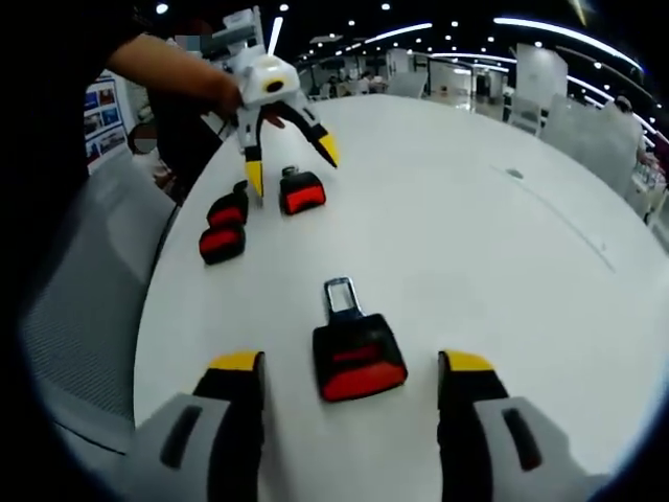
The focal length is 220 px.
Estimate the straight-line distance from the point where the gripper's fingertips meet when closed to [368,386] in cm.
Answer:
2.9

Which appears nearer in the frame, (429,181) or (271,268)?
(271,268)

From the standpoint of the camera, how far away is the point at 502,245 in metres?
0.187

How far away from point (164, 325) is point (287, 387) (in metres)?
0.150

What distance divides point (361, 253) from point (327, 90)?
5.504m

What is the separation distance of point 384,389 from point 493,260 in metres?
0.158

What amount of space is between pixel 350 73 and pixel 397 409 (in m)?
6.548

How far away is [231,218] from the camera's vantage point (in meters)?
0.238

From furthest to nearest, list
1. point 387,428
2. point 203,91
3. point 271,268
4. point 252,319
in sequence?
1. point 203,91
2. point 271,268
3. point 252,319
4. point 387,428

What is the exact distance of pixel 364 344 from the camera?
0.360 feet

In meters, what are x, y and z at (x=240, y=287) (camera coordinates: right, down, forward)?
(-0.093, 0.029, 0.189)

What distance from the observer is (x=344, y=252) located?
20.5cm

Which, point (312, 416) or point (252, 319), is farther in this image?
point (252, 319)

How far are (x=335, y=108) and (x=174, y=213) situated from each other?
919mm

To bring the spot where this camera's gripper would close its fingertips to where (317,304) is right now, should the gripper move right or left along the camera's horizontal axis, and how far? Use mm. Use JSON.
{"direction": "left", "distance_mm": 23}

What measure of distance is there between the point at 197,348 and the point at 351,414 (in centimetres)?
13.5

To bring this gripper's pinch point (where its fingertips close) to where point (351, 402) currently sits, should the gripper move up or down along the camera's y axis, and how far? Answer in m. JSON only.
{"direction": "down", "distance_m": 0.028}

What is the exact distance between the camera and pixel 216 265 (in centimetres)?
21.4

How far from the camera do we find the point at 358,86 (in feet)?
13.344

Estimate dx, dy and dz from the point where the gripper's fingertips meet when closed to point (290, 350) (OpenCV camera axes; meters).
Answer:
(-0.040, 0.005, 0.017)

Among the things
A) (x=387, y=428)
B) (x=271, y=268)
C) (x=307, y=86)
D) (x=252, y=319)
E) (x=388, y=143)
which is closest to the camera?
(x=387, y=428)

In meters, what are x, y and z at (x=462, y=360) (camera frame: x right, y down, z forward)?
(0.058, 0.051, 0.086)

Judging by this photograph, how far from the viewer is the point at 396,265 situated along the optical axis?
0.187m

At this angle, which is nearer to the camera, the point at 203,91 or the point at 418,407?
the point at 418,407

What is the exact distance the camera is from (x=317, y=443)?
3.76 inches

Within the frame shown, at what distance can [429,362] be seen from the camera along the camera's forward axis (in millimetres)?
125

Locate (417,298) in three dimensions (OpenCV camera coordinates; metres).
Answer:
(0.059, 0.033, 0.161)
